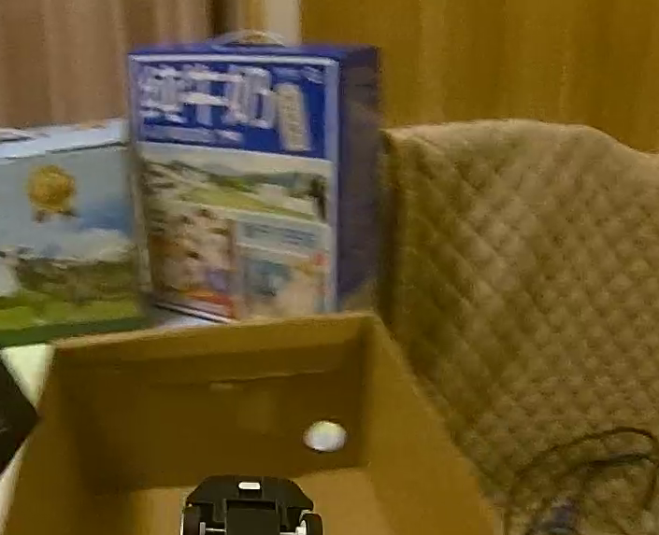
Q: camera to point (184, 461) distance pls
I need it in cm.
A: Approx. 46.7 cm
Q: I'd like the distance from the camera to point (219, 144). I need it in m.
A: Approx. 0.633 m
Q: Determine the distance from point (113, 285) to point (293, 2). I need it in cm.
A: Approx. 34.4 cm
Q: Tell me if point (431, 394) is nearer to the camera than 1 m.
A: Yes
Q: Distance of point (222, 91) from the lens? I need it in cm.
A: Approx. 61.2 cm
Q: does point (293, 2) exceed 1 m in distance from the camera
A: No
